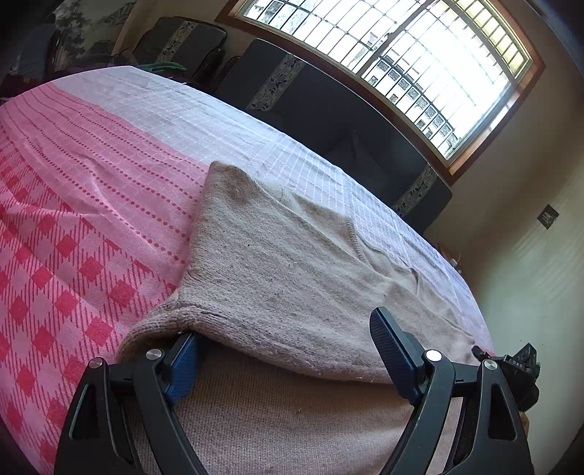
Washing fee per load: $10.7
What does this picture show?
A wrist or hand-held camera view shows black gripper fingers over a beige garment on a pink and white patterned cover, with dark cushions and a barred window behind.
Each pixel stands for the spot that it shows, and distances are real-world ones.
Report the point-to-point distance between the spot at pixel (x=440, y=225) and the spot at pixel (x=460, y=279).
About 1.098 meters, straight-line.
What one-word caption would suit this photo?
Laundry
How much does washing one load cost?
$10.7
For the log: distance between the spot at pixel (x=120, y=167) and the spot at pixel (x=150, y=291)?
About 0.119 meters.
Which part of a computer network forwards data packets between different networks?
A router
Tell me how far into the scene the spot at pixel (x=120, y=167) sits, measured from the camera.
That's 0.140 meters.
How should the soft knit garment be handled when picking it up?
Grip it gently and lift slowly so the fabric doesn't snag or stretch.
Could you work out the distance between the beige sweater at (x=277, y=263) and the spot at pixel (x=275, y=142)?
Close to 0.283 meters.
